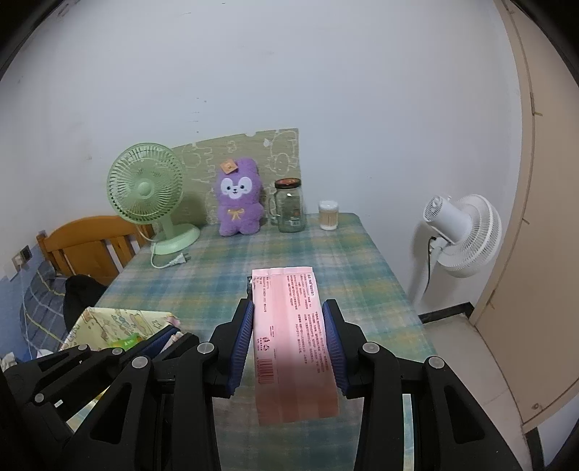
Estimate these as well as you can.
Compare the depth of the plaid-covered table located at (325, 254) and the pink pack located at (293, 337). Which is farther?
The plaid-covered table sits farther back.
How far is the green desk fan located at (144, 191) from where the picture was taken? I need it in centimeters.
The depth is 45.1 centimeters.
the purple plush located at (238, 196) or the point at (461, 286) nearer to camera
Pretty sure it's the purple plush located at (238, 196).
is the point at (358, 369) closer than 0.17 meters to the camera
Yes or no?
Yes
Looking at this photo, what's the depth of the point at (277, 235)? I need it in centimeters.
Its depth is about 62.6 centimeters.
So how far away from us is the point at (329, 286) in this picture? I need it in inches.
Roughly 16.6 inches from the viewpoint.
